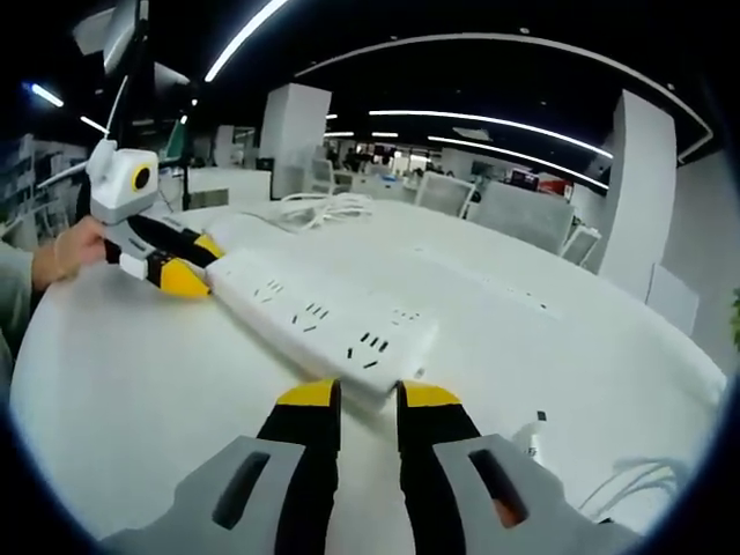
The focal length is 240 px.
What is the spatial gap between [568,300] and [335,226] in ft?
1.507

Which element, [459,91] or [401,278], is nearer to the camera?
[401,278]

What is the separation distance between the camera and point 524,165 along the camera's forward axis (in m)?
3.776

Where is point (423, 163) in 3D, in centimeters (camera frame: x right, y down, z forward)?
(112.6, -232.7, 454.4)

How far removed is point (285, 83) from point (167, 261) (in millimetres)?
5272

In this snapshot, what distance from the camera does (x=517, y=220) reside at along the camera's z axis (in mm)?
867

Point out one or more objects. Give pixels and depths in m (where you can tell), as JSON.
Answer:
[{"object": "power strip", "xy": [318, 318], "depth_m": 0.155}, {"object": "small white charger", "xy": [532, 439], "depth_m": 0.075}, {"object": "white cable", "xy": [630, 486]}]

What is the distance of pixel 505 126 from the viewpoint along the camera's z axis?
3307 millimetres

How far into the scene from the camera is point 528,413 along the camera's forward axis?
4.90 inches

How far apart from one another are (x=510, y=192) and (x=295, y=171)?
4.174m

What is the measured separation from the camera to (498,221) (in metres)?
0.938

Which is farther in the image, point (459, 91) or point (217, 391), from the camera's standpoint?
point (459, 91)

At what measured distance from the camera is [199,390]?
110mm

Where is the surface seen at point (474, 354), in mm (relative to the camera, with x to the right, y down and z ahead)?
(87, 64, 182)

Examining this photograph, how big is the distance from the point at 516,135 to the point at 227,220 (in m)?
4.957

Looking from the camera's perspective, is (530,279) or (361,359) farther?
(530,279)

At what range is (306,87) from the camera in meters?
3.627

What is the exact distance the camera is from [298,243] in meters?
0.353
